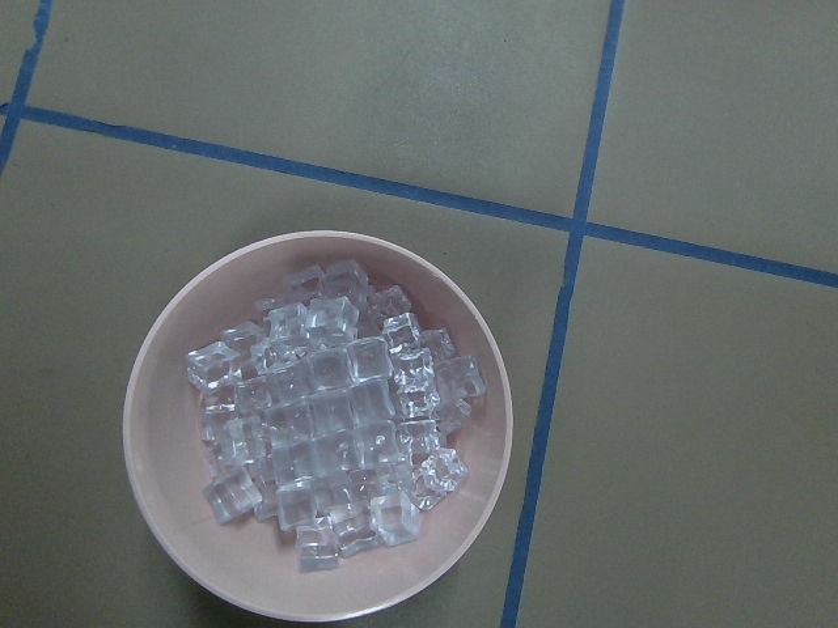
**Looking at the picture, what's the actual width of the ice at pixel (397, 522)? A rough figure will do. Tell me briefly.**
I'd say 29 millimetres.

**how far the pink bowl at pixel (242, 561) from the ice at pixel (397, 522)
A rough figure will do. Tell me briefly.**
Best guess: 89 millimetres.

